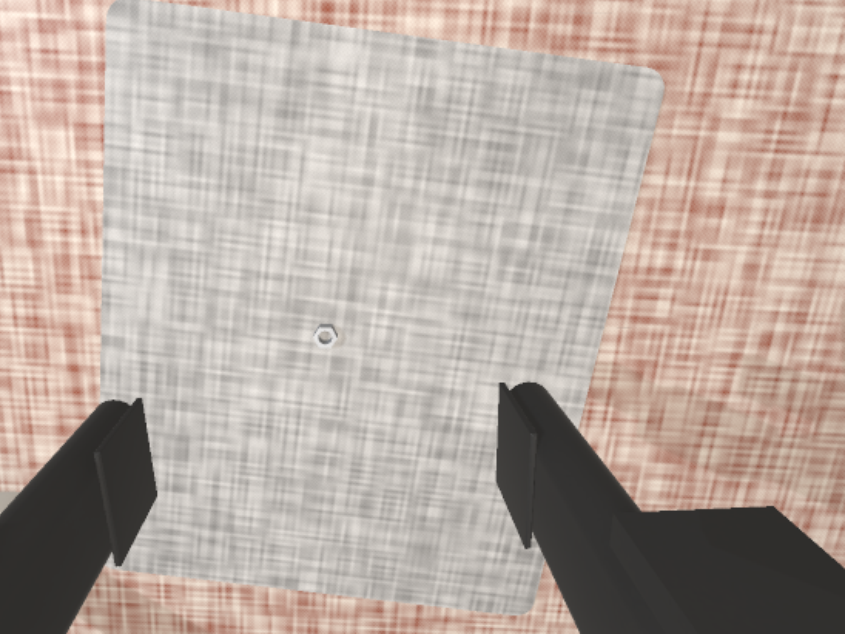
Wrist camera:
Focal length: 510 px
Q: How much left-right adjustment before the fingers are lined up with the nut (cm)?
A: 1.0 cm left.
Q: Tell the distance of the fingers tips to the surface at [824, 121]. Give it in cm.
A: 34.4 cm.
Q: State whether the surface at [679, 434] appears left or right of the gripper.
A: Right.
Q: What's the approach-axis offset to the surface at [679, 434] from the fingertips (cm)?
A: 20.0 cm.
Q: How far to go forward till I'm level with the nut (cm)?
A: 20.0 cm.
